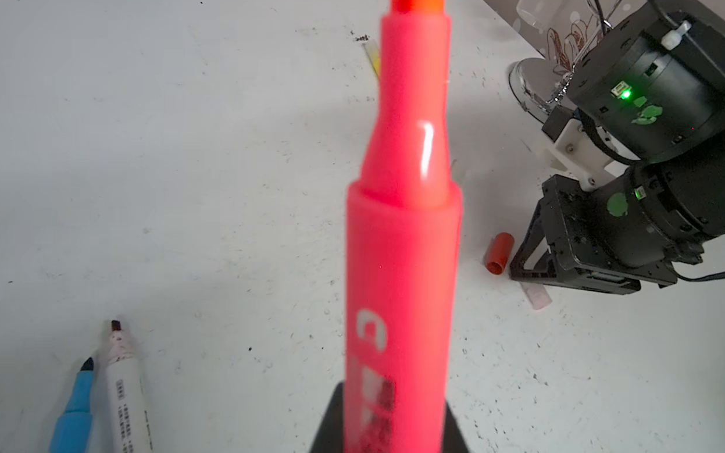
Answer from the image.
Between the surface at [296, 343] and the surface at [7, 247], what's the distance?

Around 7.3 inches, point to point.

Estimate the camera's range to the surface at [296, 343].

The camera is 10.9 inches from the surface at [296, 343].

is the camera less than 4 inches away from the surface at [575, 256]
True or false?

False.

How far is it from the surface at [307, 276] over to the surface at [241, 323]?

It's about 2.1 inches.

